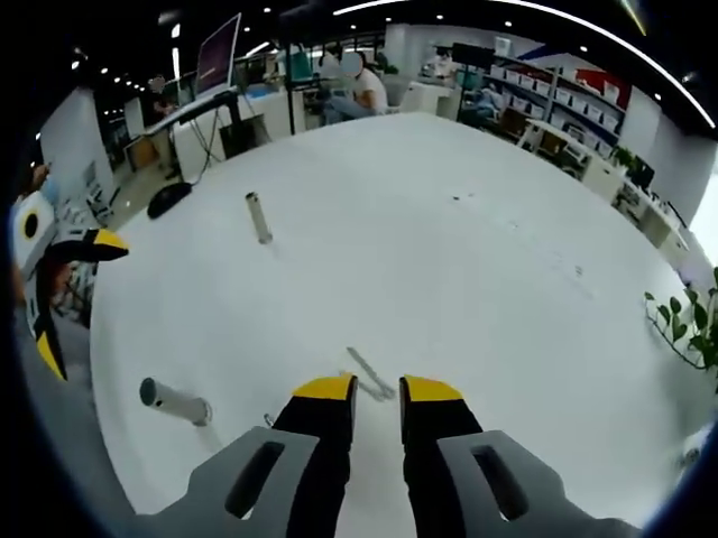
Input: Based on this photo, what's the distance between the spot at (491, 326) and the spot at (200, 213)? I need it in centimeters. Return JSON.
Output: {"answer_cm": 43.1}
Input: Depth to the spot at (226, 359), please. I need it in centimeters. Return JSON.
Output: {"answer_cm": 16.5}
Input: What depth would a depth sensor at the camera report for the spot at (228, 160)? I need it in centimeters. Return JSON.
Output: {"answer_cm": 45.4}
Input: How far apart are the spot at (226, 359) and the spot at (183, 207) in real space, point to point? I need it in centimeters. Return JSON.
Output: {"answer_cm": 33.3}
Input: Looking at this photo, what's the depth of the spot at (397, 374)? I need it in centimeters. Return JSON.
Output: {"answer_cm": 16.8}
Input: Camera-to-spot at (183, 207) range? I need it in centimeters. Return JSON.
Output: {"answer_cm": 32.2}
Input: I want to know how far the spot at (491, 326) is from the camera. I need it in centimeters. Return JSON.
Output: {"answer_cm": 19.6}
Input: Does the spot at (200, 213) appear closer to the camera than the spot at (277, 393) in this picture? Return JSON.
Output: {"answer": false}
